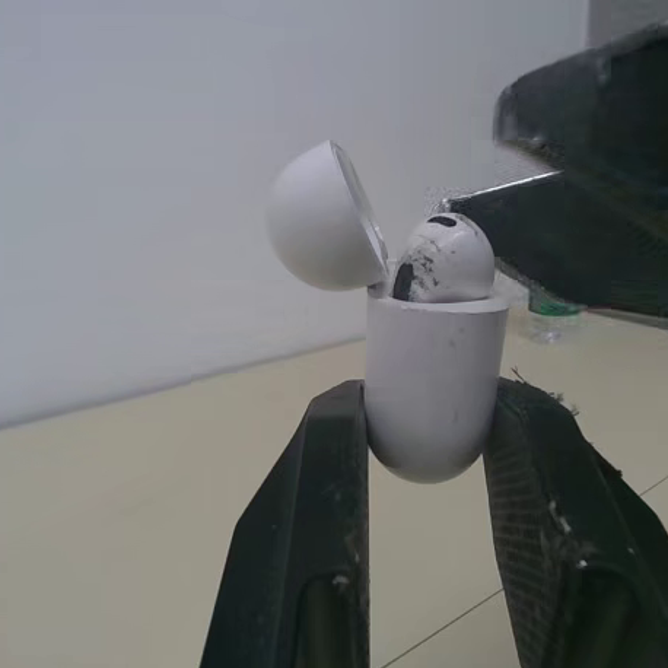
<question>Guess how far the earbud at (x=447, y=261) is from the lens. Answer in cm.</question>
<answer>7.9 cm</answer>
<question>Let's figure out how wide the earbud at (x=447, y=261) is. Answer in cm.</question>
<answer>1.3 cm</answer>
